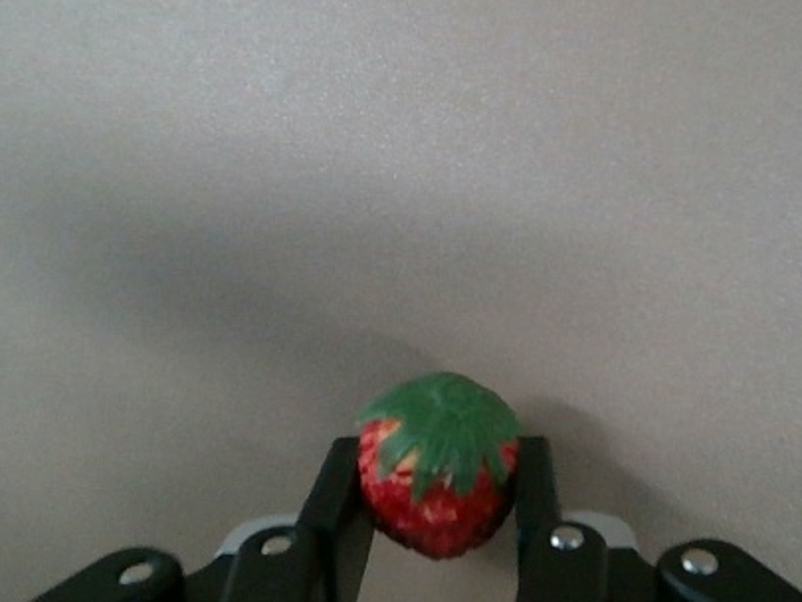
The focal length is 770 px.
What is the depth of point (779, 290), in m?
0.17
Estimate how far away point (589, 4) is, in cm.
18.1
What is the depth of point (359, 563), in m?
0.14
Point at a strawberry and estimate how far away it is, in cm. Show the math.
Pixel: (440, 434)
Edge pixels: (439, 373), (439, 557)
Apparent span = 557 - 373 = 184 px
Physical span ≈ 3.3 cm
Distance = focal length × physical span / apparent span = 770 × 3.3 / 184 = 13.8 cm
